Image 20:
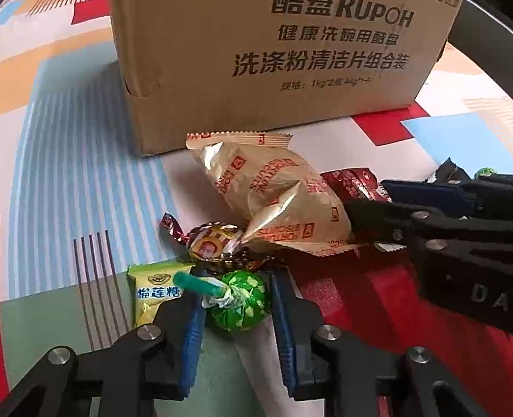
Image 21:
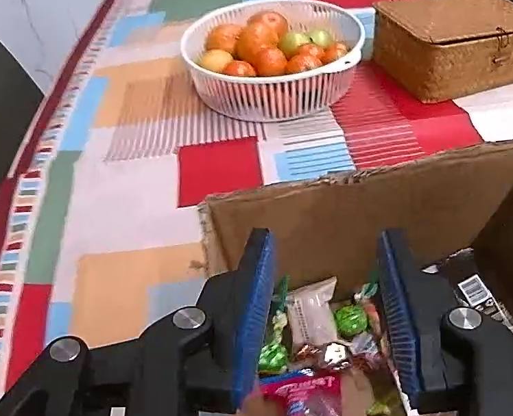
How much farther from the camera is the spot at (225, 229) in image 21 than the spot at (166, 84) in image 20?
12.6 cm.
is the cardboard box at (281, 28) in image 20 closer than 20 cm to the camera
Yes.
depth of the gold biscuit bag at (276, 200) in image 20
Approximately 12.2 cm.
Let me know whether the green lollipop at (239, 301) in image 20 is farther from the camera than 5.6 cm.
Yes.
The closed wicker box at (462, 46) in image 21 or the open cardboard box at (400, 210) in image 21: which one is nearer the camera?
The open cardboard box.
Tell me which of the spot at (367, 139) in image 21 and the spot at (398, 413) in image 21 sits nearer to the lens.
The spot at (398, 413) in image 21.
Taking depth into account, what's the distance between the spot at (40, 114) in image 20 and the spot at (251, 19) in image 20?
Approximately 17.6 cm.
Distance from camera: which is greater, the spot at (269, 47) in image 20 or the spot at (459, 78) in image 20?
The spot at (459, 78) in image 20.
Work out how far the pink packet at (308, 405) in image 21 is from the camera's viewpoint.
Approximately 27.4 cm.
